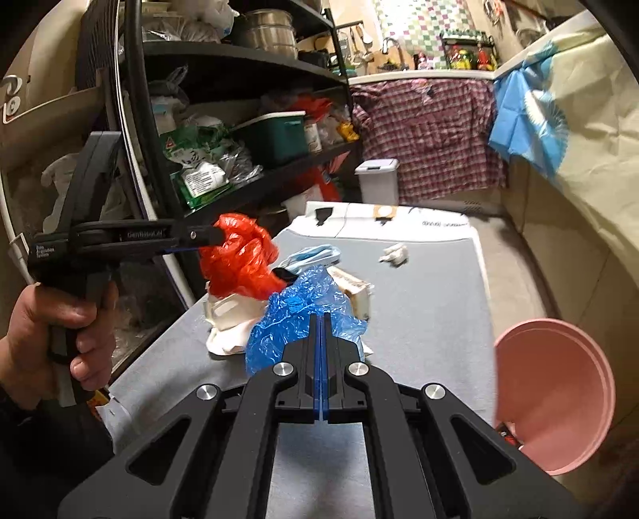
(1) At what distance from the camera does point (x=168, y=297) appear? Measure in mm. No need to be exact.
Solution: 441 millimetres.
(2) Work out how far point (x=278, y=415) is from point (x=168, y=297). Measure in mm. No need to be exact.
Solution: 482 millimetres.
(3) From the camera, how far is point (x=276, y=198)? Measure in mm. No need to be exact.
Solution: 839 millimetres.
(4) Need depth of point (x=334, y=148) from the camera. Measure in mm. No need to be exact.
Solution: 947 millimetres.
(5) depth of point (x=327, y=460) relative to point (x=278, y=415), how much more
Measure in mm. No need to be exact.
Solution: 101 millimetres.
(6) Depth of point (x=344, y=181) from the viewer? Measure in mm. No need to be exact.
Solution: 1296 millimetres.
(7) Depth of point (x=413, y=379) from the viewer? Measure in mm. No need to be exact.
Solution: 224 millimetres.
